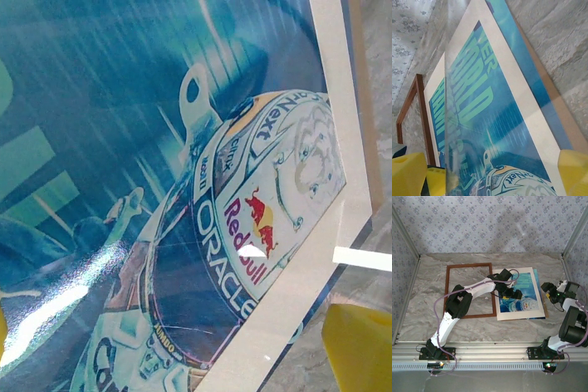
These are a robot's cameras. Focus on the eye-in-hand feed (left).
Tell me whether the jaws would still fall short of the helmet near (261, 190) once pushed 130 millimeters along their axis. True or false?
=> False
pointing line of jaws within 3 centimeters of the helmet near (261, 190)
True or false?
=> False
